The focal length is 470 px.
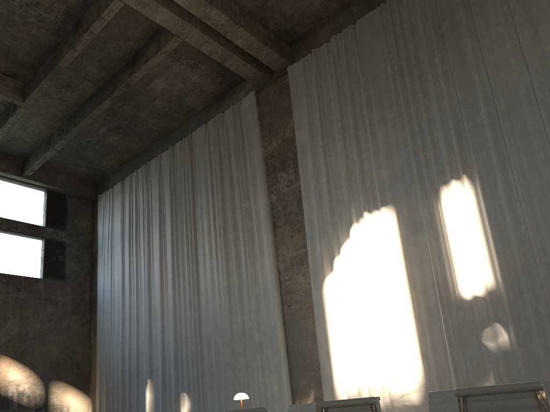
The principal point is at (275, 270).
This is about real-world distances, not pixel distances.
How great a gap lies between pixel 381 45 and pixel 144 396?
1044cm

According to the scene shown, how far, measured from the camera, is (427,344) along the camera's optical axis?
7941 millimetres

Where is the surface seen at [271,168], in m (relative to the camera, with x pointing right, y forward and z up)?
(-0.08, 11.27, 2.43)

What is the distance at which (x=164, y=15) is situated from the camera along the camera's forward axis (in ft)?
31.4

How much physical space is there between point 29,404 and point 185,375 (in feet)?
17.9

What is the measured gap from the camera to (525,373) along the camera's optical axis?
6841 mm

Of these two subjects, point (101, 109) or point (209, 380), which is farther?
point (101, 109)

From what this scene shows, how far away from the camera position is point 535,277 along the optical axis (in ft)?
23.1

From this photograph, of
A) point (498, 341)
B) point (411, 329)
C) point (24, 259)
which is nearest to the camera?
point (498, 341)

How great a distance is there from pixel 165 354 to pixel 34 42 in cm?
808

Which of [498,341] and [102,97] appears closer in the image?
[498,341]

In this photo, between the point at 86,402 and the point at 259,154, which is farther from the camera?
the point at 86,402

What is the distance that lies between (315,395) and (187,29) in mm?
8072

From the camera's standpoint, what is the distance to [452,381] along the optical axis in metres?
7.59

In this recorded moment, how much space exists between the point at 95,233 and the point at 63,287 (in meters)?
2.26

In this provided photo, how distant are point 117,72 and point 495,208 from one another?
9367 millimetres

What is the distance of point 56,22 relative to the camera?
1015 centimetres

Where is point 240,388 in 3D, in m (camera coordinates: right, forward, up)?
(-0.78, 10.64, -2.67)

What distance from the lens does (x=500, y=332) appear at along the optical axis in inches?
282

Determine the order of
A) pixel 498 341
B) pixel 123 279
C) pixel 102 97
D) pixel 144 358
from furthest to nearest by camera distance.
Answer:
pixel 123 279, pixel 144 358, pixel 102 97, pixel 498 341

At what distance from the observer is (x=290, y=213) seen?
10645mm

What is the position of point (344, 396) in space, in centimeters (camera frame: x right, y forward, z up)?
(130, 891, -239)

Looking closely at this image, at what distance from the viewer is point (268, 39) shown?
35.4 ft
